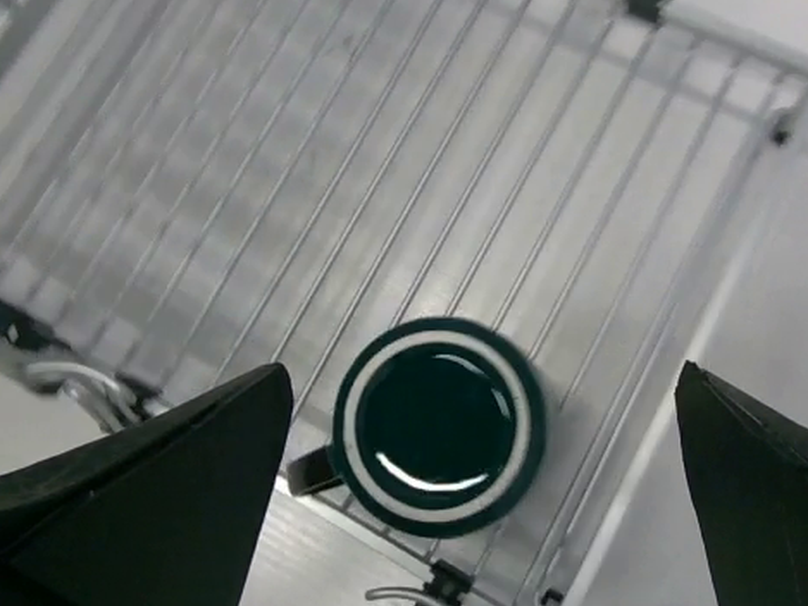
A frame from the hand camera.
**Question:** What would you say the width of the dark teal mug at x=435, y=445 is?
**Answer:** About 8.0 centimeters.

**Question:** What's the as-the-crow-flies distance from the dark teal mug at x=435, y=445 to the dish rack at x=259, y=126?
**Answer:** Around 27.0 centimeters.

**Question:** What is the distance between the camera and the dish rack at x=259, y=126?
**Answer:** The camera is 42.2 centimeters from the dish rack at x=259, y=126.

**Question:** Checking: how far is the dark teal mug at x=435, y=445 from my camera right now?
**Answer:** About 24.9 centimeters from the camera.

